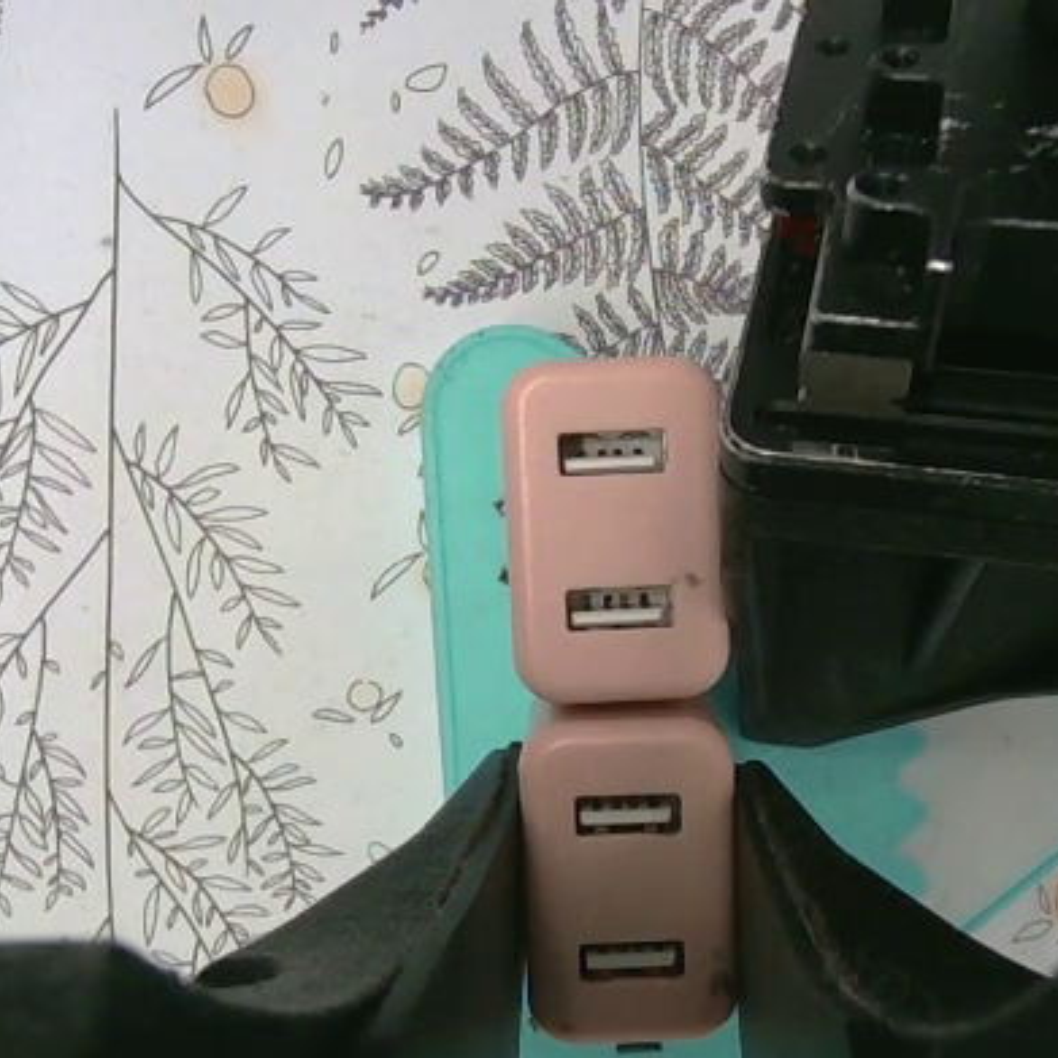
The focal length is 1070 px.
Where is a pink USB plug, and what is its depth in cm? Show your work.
Position in the image: (629, 907)
Edge pixels: (622, 710), (636, 1040)
Size in pixels = √((636 - 622)² + (1040 - 710)²) = 330 px
Real size ≈ 4.0 cm
Distance from the camera = focal length · real size / size in pixels = 1070 · 4.0 / 330 = 13.0 cm
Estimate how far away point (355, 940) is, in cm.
8.2
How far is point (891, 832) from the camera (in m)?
0.225
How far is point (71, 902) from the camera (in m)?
0.182
